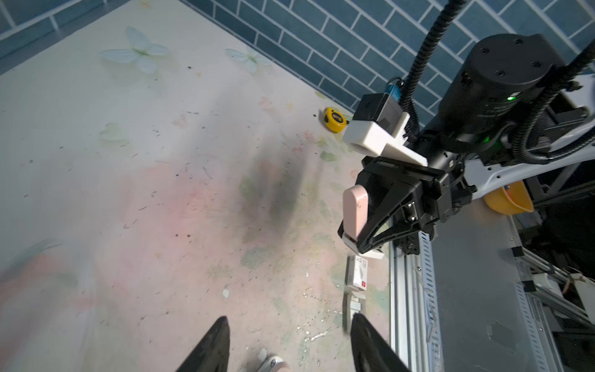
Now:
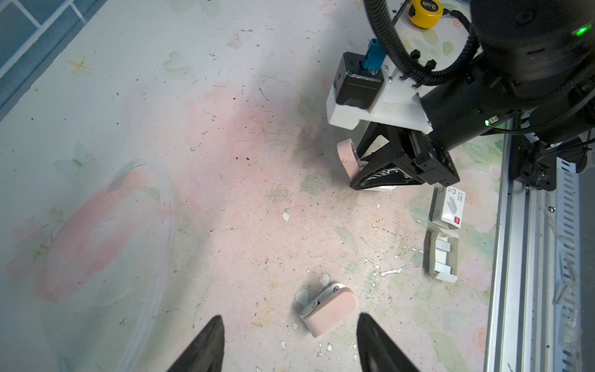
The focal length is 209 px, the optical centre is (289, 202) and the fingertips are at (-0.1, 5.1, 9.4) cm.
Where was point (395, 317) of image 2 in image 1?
out of view
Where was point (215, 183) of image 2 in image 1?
[150, 263]
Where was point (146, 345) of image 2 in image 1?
out of view
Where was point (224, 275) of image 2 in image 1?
[155, 369]
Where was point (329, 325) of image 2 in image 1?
out of view
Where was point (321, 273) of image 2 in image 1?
[259, 347]
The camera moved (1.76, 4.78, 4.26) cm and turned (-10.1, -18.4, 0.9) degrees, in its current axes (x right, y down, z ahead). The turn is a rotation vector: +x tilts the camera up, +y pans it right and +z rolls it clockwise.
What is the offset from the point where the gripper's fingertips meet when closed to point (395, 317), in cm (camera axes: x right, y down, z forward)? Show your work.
In image 1: out of view, so can't triangulate
Depth by eye ≈ 27.1 cm
Right of the camera ≈ 13.8 cm
Down from the camera ≈ 14.0 cm
Offset = (right, down, depth) - fingertips = (13.8, 14.0, 27.1) - (-0.1, 5.1, 9.4) = (13.9, 8.9, 17.7) cm
Between the fingers? no
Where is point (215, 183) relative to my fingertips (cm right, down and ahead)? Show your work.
In image 1: (150, 263)
Lens distortion: small, but non-square pixels can throw off triangulation
Depth by eye ≈ 29.0 cm
Right of the camera ≈ -10.3 cm
Down from the camera ≈ -2.4 cm
Offset = (right, down, depth) - fingertips = (-10.3, -2.4, 29.0) - (-0.1, 5.1, 9.4) = (-10.2, -7.5, 19.6) cm
Between the fingers? no
